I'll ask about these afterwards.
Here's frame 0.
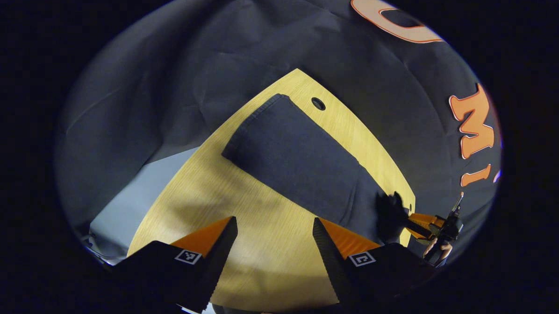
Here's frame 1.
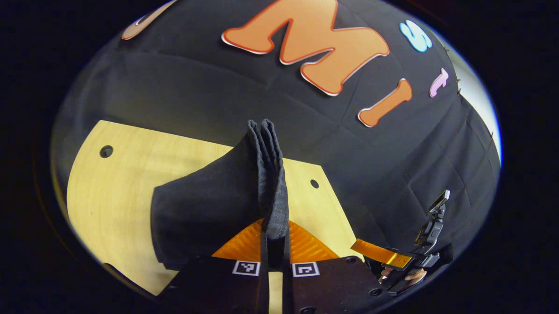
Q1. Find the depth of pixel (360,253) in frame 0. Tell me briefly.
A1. About 65 millimetres.

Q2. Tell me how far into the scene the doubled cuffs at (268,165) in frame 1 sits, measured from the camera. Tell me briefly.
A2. The depth is 153 millimetres.

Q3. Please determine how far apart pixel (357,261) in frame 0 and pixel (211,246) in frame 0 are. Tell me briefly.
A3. The distance is about 97 millimetres.

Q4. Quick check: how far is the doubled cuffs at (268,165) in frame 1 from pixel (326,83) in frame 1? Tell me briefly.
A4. My estimate is 391 millimetres.

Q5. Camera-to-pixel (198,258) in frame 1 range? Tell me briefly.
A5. Looks like 58 millimetres.

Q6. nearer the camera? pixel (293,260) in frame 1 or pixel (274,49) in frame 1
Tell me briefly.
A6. Pixel (293,260) in frame 1 is nearer.

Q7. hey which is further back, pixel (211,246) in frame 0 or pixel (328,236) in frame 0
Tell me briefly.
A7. Pixel (328,236) in frame 0 is more distant.

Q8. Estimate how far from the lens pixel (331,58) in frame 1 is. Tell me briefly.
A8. It's about 312 millimetres away.

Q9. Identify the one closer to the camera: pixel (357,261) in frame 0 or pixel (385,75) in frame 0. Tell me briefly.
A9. Pixel (357,261) in frame 0 is nearer the lens.

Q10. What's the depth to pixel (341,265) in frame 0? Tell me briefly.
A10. 61 millimetres from the camera.

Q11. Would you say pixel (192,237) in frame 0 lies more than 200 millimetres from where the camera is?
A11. no

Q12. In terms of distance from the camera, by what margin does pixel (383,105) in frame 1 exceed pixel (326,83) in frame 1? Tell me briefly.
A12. Close to 94 millimetres.

